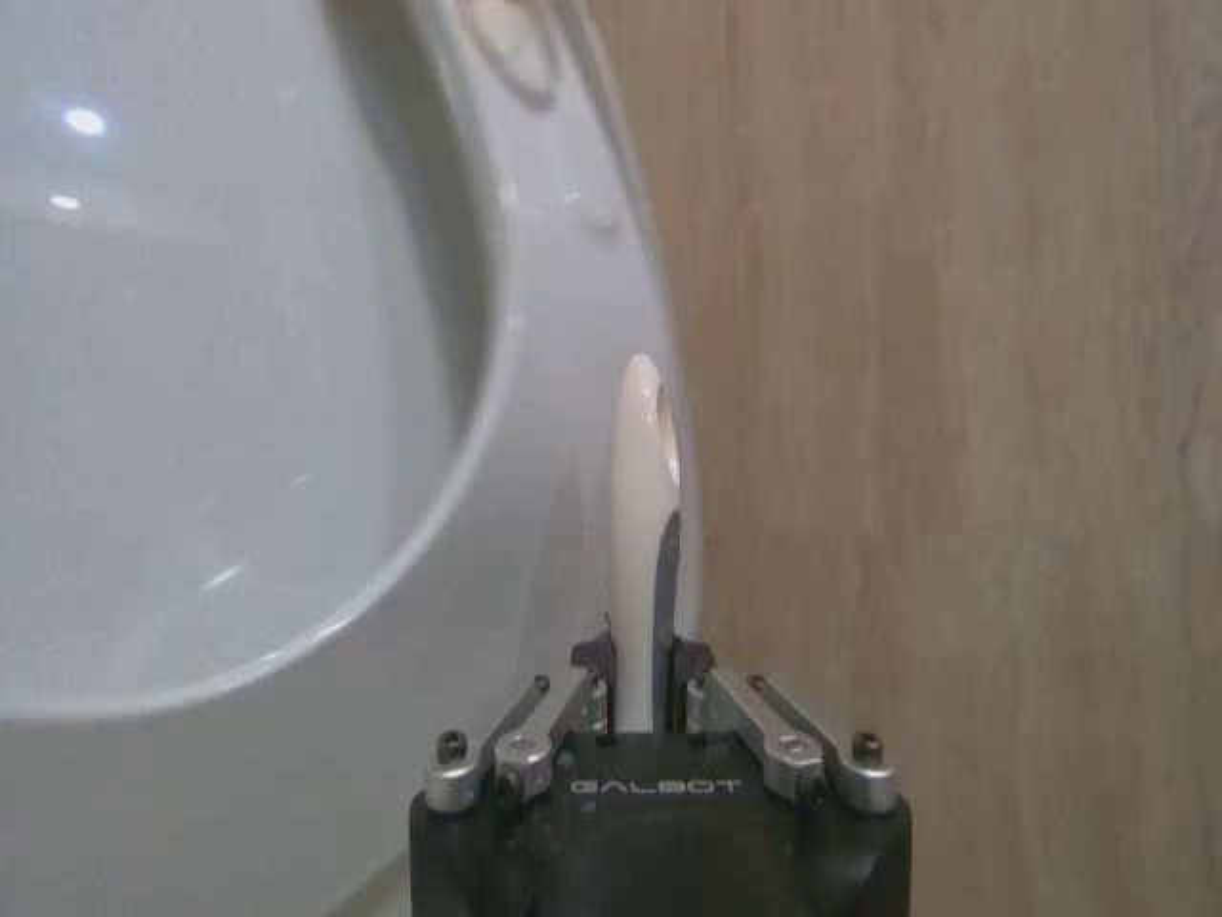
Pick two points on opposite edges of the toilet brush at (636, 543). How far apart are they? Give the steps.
Physical span ≈ 2.0 cm
Edges: (611, 543), (678, 544)
Span in pixels = √((678 − 611)² + (544 − 543)²) = 67 px
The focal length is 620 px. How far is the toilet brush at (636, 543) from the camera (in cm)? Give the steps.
Depth = focal length × physical span ÷ span in pixels = 620 × 2.0 ÷ 67 = 18.5 cm
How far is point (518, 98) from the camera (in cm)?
23.3
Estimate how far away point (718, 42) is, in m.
0.601
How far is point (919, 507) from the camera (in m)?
0.468
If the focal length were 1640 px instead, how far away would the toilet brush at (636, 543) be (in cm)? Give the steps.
Depth = focal length × physical span ÷ span in pixels = 1640 × 2.0 ÷ 67 = 49.0 cm
